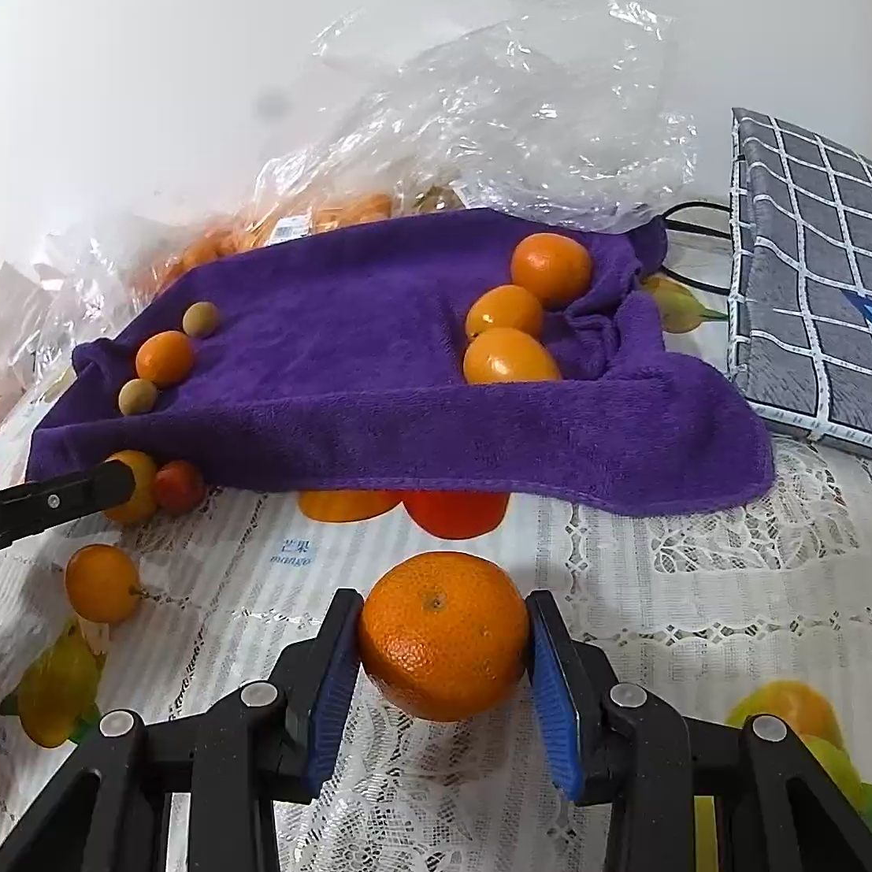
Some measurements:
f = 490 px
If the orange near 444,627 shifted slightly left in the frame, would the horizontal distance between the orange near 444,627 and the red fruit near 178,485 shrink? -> yes
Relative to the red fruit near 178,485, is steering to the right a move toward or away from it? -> away from
